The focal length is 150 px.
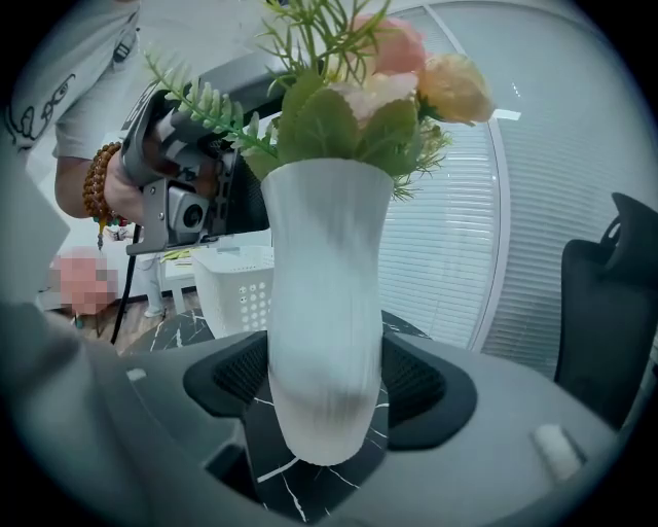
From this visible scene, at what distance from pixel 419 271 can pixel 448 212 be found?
0.237m

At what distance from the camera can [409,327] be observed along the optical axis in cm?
43.2

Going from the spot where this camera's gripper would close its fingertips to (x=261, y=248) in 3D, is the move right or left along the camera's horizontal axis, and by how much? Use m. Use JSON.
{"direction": "left", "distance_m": 0.277}

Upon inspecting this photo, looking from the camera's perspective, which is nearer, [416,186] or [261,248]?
[416,186]

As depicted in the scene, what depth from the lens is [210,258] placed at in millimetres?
490

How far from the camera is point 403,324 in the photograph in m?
0.453

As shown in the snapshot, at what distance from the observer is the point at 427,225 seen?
0.505 metres

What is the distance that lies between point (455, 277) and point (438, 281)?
0.064 m

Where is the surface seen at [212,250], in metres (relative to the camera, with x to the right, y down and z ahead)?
(-0.438, -0.038, 0.505)

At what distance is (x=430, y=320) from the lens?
1.706ft

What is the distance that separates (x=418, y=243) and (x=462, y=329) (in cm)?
36.7

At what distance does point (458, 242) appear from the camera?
44.1 cm

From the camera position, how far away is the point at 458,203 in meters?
0.424

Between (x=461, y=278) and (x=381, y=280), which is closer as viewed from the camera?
(x=461, y=278)

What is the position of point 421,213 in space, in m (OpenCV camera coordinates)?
(0.342, -0.175, 0.514)

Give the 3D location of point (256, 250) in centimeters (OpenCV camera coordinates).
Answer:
(-31.0, -4.3, 63.1)

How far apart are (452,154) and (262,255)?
839mm

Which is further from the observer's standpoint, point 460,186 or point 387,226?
point 387,226

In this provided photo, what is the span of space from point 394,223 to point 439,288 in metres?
0.302

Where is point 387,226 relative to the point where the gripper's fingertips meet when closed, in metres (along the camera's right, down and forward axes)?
(0.245, -0.191, 0.498)

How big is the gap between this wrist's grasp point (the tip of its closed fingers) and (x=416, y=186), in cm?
62.1

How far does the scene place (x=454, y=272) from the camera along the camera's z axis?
0.457 meters

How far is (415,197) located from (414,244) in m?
0.179

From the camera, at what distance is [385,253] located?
622 millimetres
